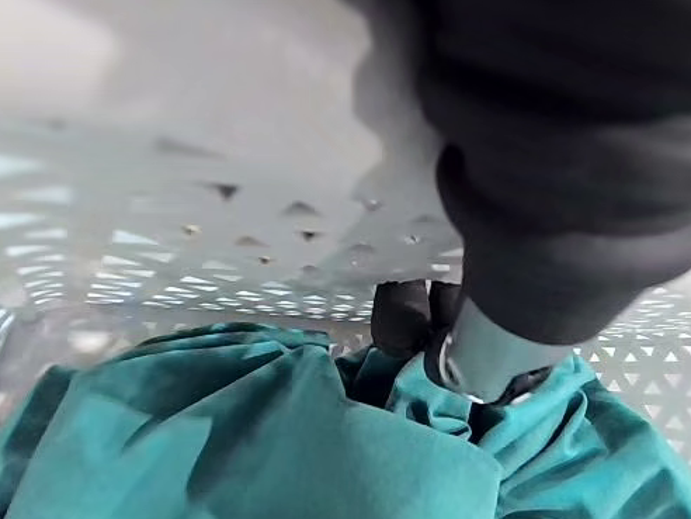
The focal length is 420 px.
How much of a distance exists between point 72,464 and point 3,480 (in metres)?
0.020

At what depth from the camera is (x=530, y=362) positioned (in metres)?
0.079

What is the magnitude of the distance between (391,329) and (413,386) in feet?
0.079

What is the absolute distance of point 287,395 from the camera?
0.425 ft

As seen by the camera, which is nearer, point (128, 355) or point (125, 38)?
point (125, 38)

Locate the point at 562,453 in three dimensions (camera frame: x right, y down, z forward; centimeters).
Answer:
(7.6, 6.9, 14.0)

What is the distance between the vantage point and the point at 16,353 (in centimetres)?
16.6

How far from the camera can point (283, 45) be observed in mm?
49

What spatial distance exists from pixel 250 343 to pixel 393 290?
0.198 feet

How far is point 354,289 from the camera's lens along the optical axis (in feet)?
0.491

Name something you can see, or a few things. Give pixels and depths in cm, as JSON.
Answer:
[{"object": "silver digit", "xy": [482, 350], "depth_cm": 8.6}]

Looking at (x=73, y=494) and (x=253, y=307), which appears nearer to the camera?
(x=73, y=494)

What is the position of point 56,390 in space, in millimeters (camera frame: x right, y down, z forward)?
(-91, 42, 144)

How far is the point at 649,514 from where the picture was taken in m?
0.122

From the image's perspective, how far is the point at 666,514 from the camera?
4.68 inches

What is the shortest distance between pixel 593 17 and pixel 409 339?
10.1cm

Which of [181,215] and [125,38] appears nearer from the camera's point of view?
[125,38]

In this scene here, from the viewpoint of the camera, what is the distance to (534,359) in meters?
0.077
